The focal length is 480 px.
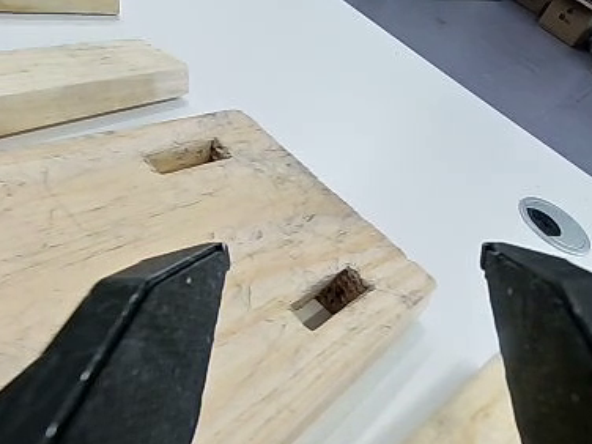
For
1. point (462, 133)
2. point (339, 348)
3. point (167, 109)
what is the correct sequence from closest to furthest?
point (339, 348)
point (167, 109)
point (462, 133)

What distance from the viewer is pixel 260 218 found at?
197mm

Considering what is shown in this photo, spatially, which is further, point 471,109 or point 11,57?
point 471,109

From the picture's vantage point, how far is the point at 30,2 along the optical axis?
298 millimetres

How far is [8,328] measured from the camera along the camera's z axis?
0.139 meters

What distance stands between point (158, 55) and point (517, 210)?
25.0 centimetres

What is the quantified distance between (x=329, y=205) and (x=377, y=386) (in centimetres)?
8.0

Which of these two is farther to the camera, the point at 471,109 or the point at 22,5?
the point at 471,109

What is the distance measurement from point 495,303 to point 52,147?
171 millimetres

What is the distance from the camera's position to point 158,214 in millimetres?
183

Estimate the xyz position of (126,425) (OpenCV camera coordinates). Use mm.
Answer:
(-22, 27, 66)

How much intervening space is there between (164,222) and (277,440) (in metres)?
0.086

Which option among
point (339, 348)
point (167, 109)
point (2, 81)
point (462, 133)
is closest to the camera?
point (339, 348)

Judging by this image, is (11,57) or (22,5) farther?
(22,5)

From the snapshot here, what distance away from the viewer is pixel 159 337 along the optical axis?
2.94 inches

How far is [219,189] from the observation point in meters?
0.202

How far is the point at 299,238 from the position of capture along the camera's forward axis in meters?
0.195

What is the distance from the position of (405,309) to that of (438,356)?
1.58 inches

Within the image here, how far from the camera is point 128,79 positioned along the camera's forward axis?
25.4cm

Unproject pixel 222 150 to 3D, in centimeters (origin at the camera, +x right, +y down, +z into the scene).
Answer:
(-3.3, -3.2, 22.4)

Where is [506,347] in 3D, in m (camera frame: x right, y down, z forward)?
(0.040, 0.024, 0.086)

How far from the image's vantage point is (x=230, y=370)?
14.6 centimetres

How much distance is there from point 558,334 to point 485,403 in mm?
120
